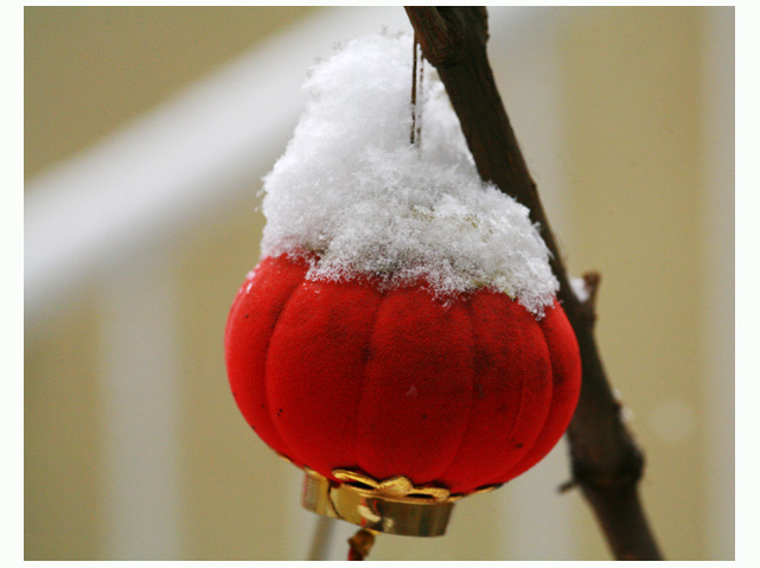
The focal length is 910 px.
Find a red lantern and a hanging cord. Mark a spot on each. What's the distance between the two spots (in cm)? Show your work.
Red lantern: at (396, 390), depth ≈ 11.2 cm
Hanging cord: at (416, 91), depth ≈ 12.9 cm
Difference across the image ≈ 4.1 cm
Depth difference = 12.9 − 11.2 = 1.7 cm
Distance = √(difference across the image² + depth difference²) = √(4.1² + 1.7²) = 4.4 cm
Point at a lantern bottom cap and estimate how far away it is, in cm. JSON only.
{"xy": [376, 506], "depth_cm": 12.5}
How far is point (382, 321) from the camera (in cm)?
11.4
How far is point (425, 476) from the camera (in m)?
0.119
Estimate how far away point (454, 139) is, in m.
0.135
